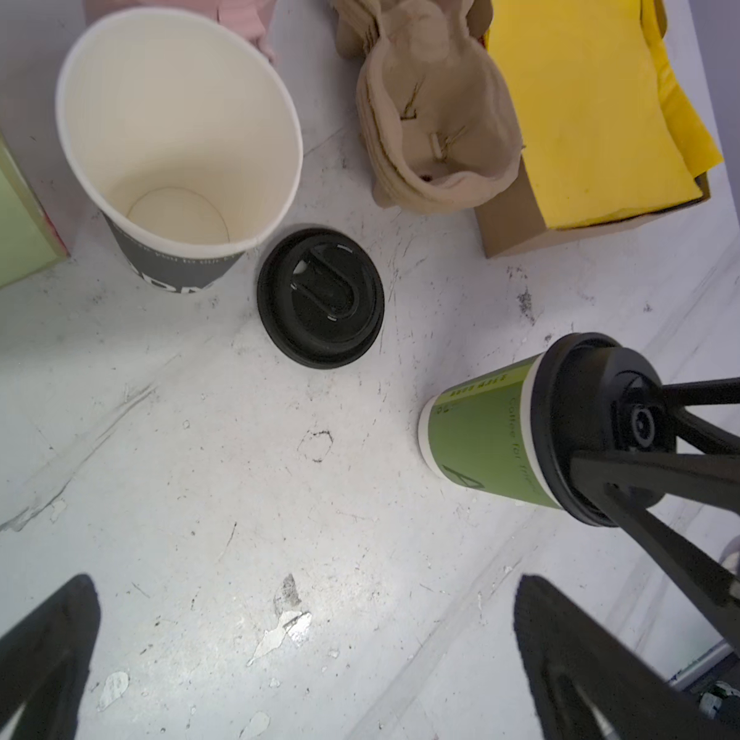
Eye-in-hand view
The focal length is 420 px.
lateral move to align with the cup at 176,116: left by 0.06 meters
up/down move to align with the cup at 176,116 (tool frame): up by 0.10 meters
axial distance tip to the cup at 176,116: 0.15 meters
